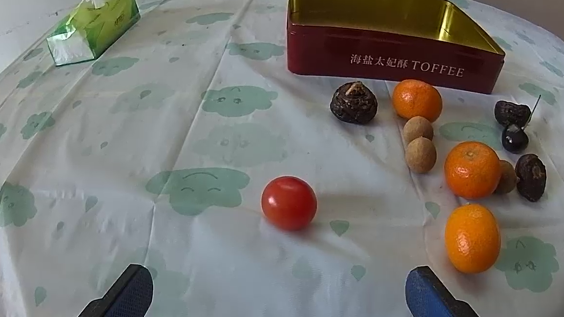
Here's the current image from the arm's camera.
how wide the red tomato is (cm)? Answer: 3.1 cm
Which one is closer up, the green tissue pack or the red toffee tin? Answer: The red toffee tin
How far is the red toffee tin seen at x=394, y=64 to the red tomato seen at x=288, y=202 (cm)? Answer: 18.8 cm
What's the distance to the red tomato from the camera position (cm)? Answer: 16.0 cm
